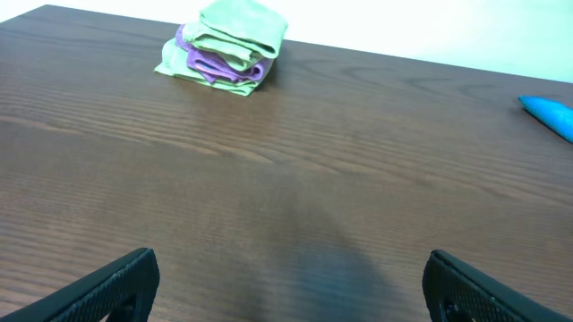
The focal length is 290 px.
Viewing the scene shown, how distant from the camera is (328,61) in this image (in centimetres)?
52.6

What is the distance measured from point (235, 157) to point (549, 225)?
0.339 metres

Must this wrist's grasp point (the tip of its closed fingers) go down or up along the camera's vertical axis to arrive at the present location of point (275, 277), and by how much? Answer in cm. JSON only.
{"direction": "down", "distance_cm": 5.9}

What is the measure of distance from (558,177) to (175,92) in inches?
20.00

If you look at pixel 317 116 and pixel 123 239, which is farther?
pixel 317 116

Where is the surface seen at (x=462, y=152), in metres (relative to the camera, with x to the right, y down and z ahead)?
(0.225, -0.011, 0.374)

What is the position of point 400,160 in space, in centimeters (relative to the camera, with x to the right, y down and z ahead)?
(13.5, -0.1, 35.0)

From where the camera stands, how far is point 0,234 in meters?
0.233

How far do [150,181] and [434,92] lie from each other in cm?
44.9

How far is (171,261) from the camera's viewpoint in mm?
232

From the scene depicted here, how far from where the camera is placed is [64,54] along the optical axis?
17.63 inches

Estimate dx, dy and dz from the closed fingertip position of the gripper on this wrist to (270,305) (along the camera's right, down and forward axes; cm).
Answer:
(-1.2, 7.4, 12.1)

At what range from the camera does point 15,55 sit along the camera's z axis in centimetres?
43.1

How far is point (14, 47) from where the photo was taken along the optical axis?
17.54 inches

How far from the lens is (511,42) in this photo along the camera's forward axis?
22.04 inches

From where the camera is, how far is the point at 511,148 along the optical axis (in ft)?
1.292

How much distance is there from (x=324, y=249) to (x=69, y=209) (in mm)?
228

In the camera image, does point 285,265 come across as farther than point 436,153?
No

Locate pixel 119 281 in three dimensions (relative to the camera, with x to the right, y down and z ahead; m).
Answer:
(-0.044, 0.031, 0.075)

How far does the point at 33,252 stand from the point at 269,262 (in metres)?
0.185

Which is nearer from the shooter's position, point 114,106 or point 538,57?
point 114,106

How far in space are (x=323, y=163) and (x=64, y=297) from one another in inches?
11.28

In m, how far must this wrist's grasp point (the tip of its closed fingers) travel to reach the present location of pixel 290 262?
0.156

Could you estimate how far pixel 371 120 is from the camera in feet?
1.327

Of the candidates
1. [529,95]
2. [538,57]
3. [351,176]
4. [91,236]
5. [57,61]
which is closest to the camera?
[91,236]

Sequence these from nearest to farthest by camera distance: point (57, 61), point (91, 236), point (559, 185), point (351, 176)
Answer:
point (91, 236), point (351, 176), point (559, 185), point (57, 61)

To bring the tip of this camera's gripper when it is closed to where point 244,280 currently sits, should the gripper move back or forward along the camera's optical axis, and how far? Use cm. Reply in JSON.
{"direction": "forward", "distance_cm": 13.2}
